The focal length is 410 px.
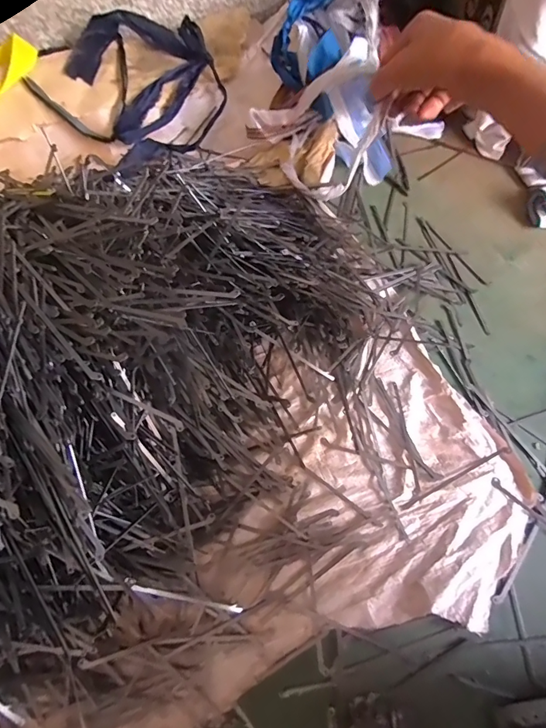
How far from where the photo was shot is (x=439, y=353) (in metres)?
0.431

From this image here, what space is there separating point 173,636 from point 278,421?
7.89 inches

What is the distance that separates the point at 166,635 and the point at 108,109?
0.635 metres

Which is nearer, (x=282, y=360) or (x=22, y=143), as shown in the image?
(x=282, y=360)

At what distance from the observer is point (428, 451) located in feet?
1.282

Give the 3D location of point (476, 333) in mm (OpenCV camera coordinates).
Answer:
(221, -33, 440)

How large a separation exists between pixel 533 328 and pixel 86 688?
527 millimetres

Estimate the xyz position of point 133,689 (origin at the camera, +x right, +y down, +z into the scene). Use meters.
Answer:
(-0.111, 0.259, 0.328)

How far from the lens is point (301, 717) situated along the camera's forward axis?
32.1 cm

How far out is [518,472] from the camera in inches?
14.69

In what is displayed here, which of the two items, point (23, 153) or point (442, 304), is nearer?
point (442, 304)

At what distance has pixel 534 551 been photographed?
35.3 centimetres

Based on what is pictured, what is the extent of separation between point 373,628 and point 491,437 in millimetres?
199

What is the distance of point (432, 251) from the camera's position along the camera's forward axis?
1.584ft

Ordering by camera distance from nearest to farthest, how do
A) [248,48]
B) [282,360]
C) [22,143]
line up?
[282,360] < [22,143] < [248,48]

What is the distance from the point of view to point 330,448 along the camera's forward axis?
397 millimetres

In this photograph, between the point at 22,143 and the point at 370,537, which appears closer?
the point at 370,537

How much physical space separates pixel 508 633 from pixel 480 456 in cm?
14.0

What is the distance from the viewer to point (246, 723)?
31.9cm

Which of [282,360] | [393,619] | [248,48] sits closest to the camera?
[393,619]

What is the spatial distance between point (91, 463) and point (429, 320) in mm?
364

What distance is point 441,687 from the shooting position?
12.60 inches

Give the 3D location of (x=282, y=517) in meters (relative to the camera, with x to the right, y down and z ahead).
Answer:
(0.008, 0.137, 0.366)
